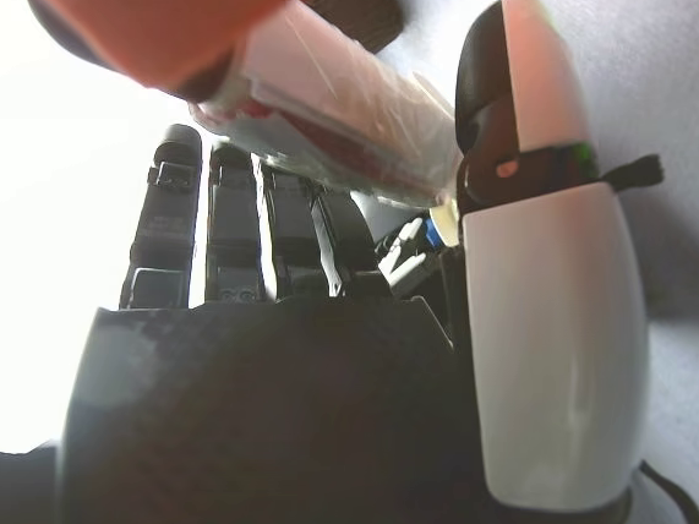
The camera sees pixel (656, 350) at a depth of 18.1 cm.
The camera's distance to pixel (667, 481) comes out to 25.1 cm.
The distance from the camera to pixel (604, 136) is 13.9 cm.
From where the picture was taken, pixel (656, 369) is about 18.9 cm away.
The direct distance between pixel (656, 350) and pixel (656, 369) works out to 1.7 cm.
Between pixel (667, 481) and pixel (604, 136), the distance is 26.9 cm.
